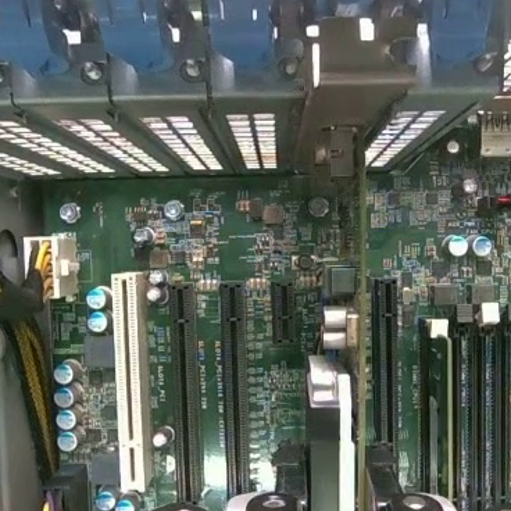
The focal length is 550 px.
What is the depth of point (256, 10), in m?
0.10
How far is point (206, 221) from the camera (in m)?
0.22
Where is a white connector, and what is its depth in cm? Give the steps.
Position in the image: (129, 286)
Opposite edges: (128, 272), (136, 490)
Span in pixels = sqrt((136 - 128)^2 + (490 - 272)^2) = 218 px
Physical span ≈ 8.6 cm
Distance = focal length * physical span / span in pixels = 550 * 8.6 / 218 = 21.7 cm
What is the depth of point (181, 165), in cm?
19.5
